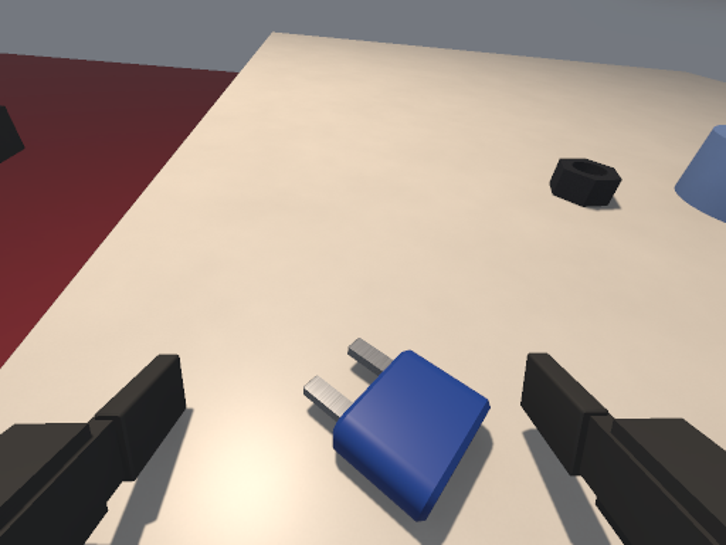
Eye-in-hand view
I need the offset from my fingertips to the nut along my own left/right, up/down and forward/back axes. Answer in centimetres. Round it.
right by 16; up by 5; forward by 16
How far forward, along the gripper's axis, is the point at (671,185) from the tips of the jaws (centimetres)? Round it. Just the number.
21
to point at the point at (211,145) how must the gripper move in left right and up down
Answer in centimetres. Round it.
left by 11; up by 8
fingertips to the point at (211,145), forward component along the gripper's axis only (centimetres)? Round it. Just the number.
20
